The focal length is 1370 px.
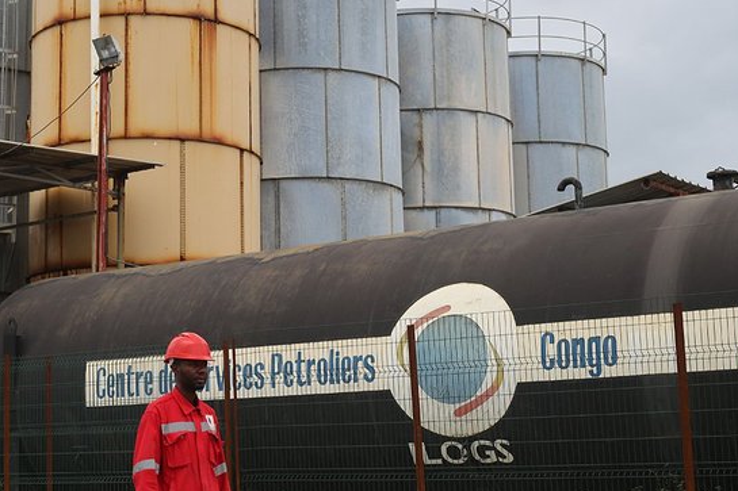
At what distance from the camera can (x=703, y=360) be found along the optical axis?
1146 centimetres

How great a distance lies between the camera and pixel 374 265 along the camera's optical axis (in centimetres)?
1452

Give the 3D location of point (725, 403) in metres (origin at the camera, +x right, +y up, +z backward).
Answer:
(2.92, -1.30, -11.29)

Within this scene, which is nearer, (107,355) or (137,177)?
(107,355)

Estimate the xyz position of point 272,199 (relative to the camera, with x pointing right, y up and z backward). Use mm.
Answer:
(-2123, 1017, -30140)

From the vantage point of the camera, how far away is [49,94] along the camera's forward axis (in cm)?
2717

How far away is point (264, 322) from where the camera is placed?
14992 mm

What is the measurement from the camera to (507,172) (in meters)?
36.9

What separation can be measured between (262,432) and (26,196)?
15599 millimetres

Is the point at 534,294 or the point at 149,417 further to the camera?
the point at 534,294

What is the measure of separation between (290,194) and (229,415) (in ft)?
59.1

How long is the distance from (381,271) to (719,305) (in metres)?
4.00

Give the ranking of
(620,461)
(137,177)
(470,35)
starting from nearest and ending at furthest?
(620,461)
(137,177)
(470,35)

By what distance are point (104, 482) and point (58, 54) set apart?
47.6 feet

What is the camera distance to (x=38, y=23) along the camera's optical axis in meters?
27.8

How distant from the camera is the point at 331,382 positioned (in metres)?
14.0

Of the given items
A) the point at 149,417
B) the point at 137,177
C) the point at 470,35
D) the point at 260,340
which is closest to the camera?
the point at 149,417

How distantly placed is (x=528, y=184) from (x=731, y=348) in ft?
95.7

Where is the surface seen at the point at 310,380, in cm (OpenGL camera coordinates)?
(-60, -140, -1417)

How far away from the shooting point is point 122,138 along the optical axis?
26119mm

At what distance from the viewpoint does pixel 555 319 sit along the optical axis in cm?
1243

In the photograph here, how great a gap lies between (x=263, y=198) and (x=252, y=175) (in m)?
2.40

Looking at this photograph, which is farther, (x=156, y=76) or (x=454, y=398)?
(x=156, y=76)
